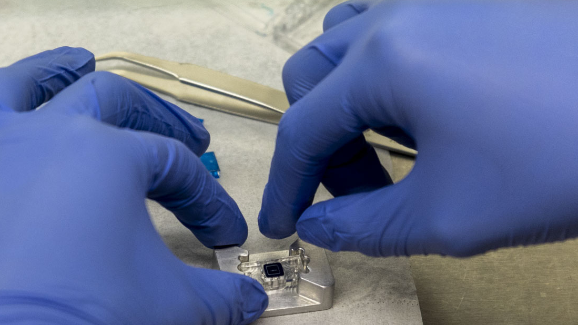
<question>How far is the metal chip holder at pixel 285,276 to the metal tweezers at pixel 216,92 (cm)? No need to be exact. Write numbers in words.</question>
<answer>ten centimetres</answer>
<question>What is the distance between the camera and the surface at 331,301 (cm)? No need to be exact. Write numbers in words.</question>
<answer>thirty centimetres</answer>
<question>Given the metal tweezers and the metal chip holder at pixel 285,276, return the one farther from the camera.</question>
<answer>the metal tweezers</answer>
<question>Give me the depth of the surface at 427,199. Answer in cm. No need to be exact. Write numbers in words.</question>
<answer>twenty-six centimetres</answer>
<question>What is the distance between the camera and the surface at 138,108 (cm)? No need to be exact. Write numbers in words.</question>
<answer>thirty centimetres</answer>
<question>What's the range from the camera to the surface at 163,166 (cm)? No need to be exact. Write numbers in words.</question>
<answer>twenty-seven centimetres</answer>
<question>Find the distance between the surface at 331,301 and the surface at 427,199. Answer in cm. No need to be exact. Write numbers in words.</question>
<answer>six centimetres</answer>
